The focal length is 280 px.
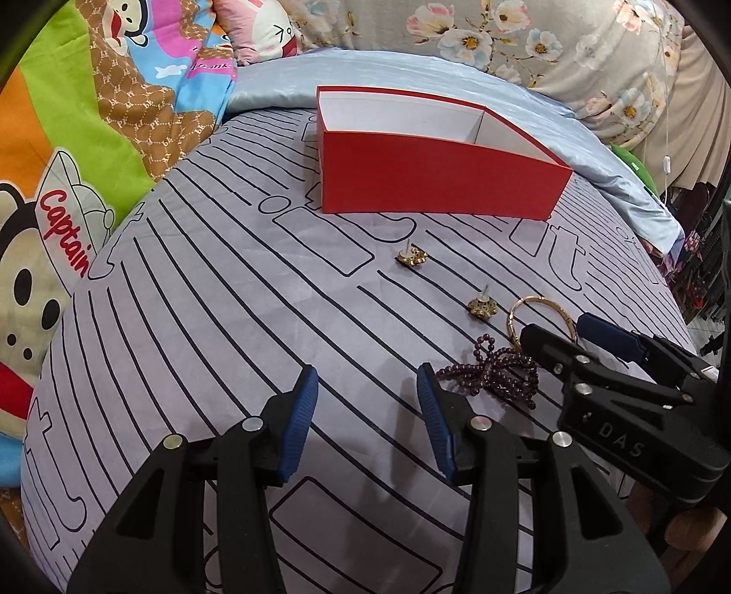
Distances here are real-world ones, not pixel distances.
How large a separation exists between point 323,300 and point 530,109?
89.9 cm

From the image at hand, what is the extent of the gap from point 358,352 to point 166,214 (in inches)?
7.88

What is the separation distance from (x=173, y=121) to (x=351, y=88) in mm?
289

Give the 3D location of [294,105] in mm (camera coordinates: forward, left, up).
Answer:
(357, 112, 300)

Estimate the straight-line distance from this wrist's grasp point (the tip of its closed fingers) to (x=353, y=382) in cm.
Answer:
0.8

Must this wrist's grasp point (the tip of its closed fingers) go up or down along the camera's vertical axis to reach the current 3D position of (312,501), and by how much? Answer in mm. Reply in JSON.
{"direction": "down", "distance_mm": 52}

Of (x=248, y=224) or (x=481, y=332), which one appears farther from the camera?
(x=248, y=224)

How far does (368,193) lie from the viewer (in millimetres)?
194

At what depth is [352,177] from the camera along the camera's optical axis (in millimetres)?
181

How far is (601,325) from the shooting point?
0.143m

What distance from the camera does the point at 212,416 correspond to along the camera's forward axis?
111 millimetres

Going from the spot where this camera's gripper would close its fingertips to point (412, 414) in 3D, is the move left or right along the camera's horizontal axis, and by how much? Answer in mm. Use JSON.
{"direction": "right", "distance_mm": 22}

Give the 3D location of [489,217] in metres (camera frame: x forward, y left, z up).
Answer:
(0.226, -0.110, 0.070)

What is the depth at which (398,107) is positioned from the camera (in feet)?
0.958

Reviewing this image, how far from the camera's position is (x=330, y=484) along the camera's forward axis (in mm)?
100

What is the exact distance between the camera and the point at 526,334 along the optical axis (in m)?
0.141

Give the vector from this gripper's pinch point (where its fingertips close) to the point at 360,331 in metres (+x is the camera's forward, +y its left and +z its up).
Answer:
(0.018, 0.003, 0.016)

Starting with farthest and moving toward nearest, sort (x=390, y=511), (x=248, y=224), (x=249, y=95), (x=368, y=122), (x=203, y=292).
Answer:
(x=249, y=95), (x=368, y=122), (x=248, y=224), (x=203, y=292), (x=390, y=511)

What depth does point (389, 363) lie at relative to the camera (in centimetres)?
13.9

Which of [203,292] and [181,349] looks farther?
[203,292]

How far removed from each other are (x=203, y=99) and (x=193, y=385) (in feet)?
1.444

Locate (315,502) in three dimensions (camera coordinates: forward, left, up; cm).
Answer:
(9.5, 2.1, -8.7)

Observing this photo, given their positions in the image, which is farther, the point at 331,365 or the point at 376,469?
the point at 331,365

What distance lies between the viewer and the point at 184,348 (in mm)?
128

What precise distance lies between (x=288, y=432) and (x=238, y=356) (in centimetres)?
7.0

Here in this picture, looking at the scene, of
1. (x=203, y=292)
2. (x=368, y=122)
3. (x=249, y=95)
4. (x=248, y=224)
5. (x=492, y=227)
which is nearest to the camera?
(x=203, y=292)

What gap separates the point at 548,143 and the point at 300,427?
21.60 inches
